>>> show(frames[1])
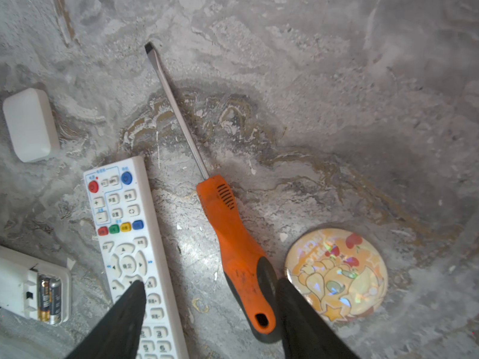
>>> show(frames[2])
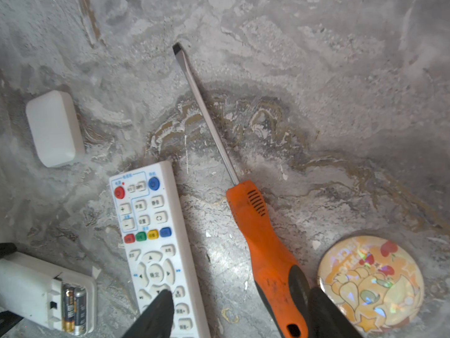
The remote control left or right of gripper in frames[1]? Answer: left
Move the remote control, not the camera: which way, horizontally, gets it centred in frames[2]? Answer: right
